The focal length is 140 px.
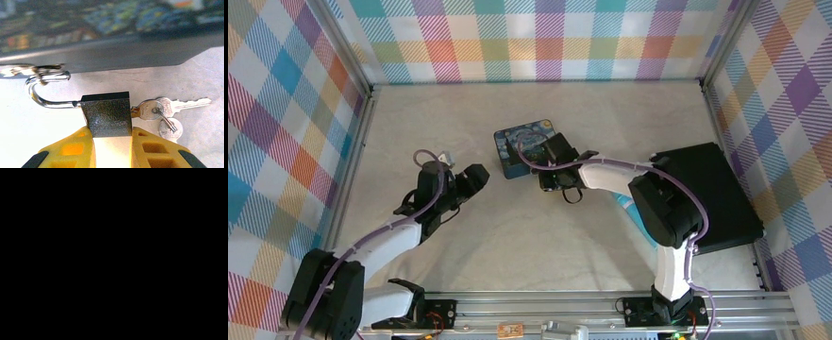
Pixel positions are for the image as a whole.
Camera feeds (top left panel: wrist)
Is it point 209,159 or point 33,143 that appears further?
point 33,143

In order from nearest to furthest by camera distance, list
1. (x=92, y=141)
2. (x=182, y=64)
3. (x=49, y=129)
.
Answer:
(x=92, y=141) < (x=182, y=64) < (x=49, y=129)

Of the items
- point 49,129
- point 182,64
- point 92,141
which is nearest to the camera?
point 92,141

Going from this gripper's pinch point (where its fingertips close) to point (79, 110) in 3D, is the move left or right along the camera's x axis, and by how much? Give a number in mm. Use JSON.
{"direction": "left", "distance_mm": 27}

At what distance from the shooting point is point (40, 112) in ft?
0.399

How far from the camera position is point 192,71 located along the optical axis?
93 millimetres

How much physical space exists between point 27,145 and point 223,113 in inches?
6.27

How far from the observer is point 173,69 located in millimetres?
96

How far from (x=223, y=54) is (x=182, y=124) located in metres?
0.053

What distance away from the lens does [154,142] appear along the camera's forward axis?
7.1cm

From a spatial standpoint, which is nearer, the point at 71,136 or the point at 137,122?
the point at 71,136

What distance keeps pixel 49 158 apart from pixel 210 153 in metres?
0.100

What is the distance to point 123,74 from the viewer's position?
10.4cm

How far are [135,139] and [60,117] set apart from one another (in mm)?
72

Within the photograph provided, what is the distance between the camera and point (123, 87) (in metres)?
0.104

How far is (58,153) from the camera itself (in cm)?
6.3

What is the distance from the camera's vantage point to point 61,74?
72 mm

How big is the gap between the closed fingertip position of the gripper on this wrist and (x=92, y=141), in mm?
23

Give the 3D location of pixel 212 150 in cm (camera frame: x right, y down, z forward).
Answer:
(6.8, 4.4, 9.1)

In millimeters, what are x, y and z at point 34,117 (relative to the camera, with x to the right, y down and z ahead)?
(-68, 30, 123)

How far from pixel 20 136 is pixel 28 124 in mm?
15

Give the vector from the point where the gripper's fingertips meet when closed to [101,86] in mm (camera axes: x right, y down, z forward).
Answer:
(-8, -33, 15)

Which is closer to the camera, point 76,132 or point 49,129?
point 76,132

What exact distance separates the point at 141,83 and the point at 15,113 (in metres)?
0.118

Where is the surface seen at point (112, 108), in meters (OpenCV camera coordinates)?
(0.001, 0.014, 0.077)

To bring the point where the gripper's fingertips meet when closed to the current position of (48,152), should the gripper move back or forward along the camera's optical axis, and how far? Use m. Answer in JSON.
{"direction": "back", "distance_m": 0.030}

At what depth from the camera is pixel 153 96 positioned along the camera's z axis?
99mm
